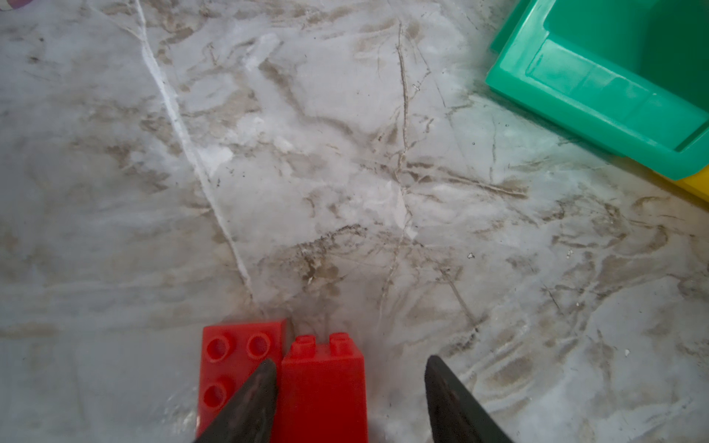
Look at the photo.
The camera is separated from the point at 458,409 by 66 millimetres.
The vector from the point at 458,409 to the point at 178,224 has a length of 141 millimetres.
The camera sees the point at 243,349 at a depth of 101 millimetres.
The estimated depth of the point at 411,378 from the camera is 126 millimetres.
